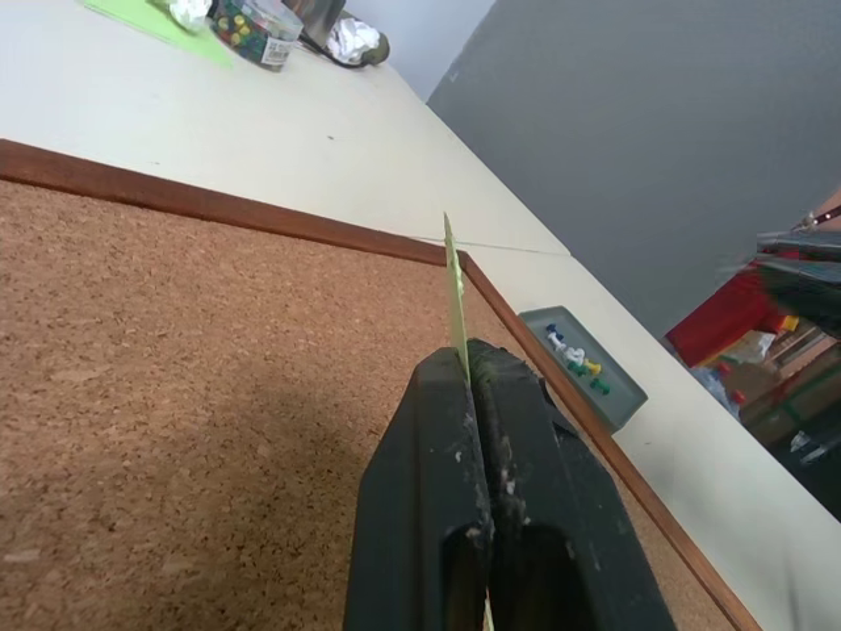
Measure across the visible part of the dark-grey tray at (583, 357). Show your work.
Physical span ≈ 9.6 cm
Edges: (543, 307), (630, 416)
Span in pixels = sqrt((630 - 543)^2 + (416 - 307)^2) = 139 px
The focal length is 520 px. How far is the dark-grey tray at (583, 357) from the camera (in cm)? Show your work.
Depth = focal length * physical span / span in pixels = 520 * 9.6 / 139 = 35.9 cm
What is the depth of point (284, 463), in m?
0.14
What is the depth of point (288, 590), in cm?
11.3
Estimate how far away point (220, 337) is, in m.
0.15
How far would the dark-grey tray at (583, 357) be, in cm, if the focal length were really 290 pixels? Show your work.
Depth = focal length * physical span / span in pixels = 290 * 9.6 / 139 = 20.0 cm
